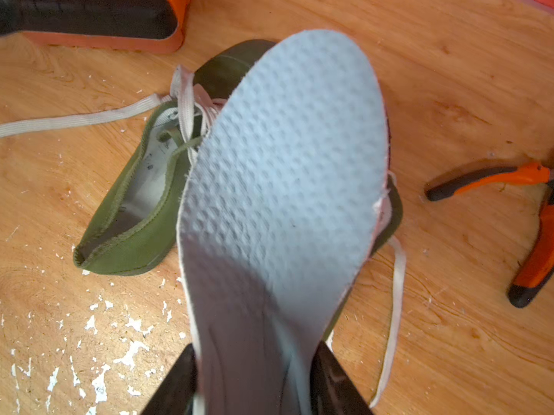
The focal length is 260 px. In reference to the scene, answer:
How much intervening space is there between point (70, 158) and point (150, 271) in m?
0.153

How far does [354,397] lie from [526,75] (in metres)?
0.388

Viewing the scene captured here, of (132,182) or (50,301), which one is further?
(50,301)

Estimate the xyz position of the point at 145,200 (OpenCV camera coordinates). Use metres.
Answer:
(-0.115, -0.006, 0.218)

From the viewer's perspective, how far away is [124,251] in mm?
202

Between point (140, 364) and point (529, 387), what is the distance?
14.24 inches

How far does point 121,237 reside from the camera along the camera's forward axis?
7.88 inches

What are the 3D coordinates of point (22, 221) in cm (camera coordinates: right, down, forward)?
(-27.8, 1.4, 26.1)

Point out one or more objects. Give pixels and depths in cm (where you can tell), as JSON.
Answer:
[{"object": "pliers", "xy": [548, 246], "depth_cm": 26.1}, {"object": "insole", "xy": [278, 175]}]

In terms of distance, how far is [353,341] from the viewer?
0.254 m

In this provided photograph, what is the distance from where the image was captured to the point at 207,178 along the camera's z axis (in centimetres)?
9.0

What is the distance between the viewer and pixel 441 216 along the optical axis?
0.909 ft

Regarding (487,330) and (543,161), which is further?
(543,161)

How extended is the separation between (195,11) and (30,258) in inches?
12.70

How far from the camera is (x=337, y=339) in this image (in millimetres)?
254

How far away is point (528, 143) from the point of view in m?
0.292

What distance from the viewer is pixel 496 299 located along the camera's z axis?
26.6 cm

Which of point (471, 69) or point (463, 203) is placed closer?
point (463, 203)
